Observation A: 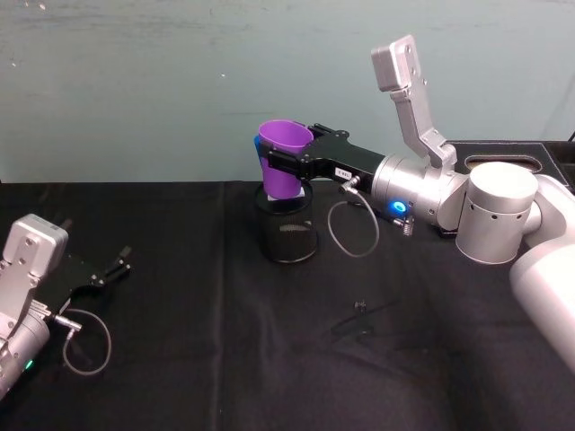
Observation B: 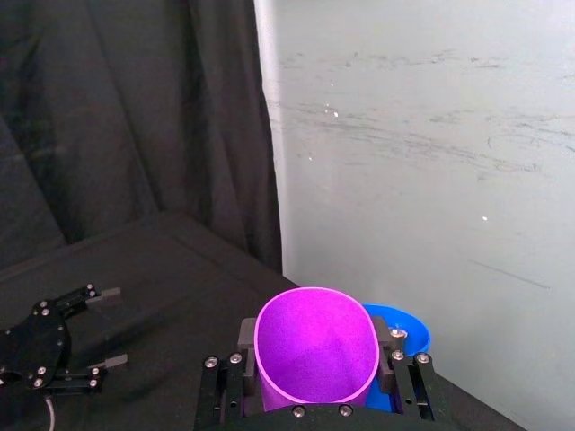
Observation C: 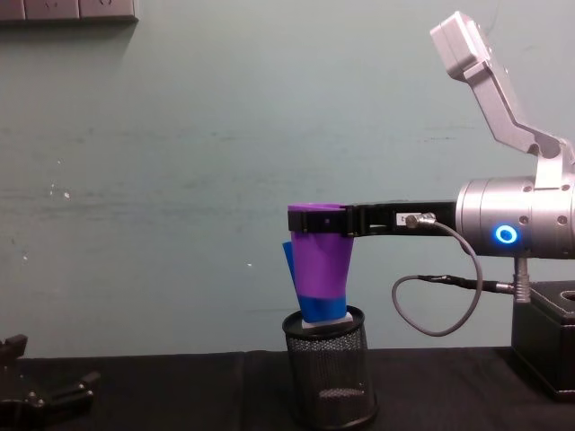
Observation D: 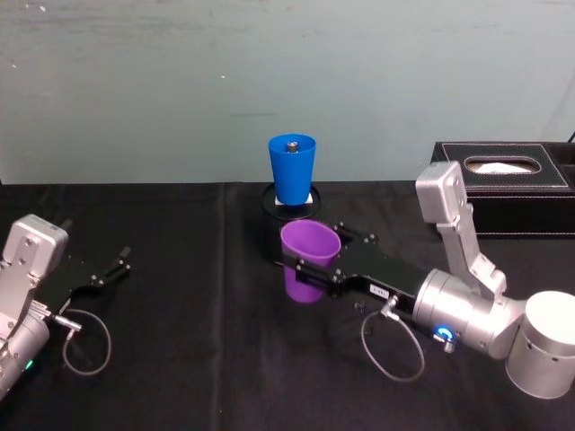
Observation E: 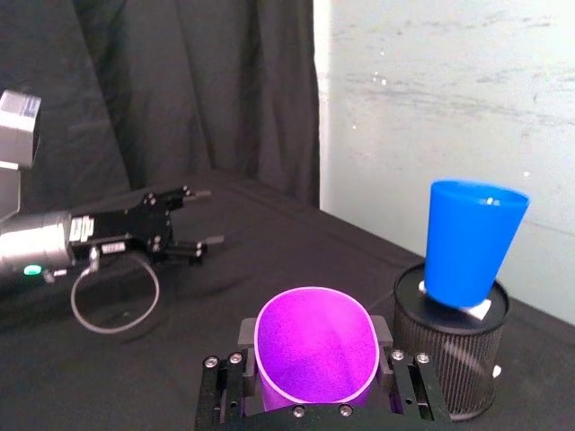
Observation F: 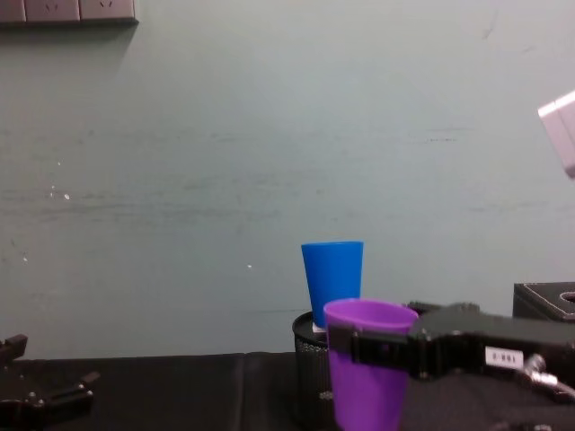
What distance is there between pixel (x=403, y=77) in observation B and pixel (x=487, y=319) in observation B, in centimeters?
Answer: 46.3 cm
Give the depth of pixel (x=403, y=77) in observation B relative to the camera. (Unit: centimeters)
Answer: 59.2 cm
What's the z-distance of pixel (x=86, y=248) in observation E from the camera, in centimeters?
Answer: 35.1 cm
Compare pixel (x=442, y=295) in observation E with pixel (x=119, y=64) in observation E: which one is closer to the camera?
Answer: Pixel (x=442, y=295) in observation E
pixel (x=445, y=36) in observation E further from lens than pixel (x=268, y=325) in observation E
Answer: Yes
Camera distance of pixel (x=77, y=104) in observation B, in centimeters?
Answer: 65.0 cm
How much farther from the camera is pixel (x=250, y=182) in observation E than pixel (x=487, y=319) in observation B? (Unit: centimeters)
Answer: 14.5 cm
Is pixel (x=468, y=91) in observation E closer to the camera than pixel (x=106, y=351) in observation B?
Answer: No
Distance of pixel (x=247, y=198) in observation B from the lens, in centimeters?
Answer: 91.2 cm
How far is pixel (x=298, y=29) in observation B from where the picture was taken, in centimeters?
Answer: 72.1 cm
